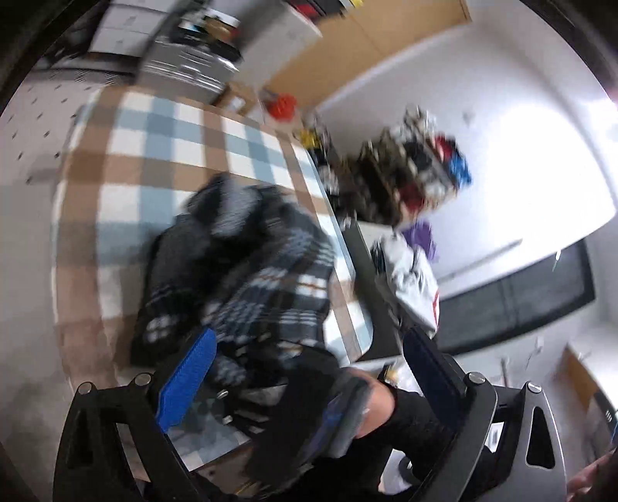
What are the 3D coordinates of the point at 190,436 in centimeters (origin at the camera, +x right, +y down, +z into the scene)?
(-15.3, 22.6, 22.2)

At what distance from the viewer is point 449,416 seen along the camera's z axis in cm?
6.1

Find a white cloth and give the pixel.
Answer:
[417,278]

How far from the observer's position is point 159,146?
0.33 metres

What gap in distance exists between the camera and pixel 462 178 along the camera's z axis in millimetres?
1223

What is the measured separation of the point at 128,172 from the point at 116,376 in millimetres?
291

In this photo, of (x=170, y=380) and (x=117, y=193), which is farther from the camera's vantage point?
(x=117, y=193)

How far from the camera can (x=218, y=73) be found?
75.7 centimetres

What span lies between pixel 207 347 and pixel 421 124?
1667mm

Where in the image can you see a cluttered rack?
(409, 181)

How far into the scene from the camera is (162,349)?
0.695 feet

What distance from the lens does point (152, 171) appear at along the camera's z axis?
310mm

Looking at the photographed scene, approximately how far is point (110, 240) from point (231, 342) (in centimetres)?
21.8

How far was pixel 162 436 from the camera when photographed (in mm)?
42

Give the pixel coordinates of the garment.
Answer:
(267, 285)

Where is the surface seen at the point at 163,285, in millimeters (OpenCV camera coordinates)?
(-161, 24, 232)

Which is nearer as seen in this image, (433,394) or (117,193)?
(433,394)

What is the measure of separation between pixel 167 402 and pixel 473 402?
0.10 meters

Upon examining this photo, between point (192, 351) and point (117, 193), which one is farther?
point (117, 193)

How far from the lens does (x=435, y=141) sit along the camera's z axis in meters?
1.23
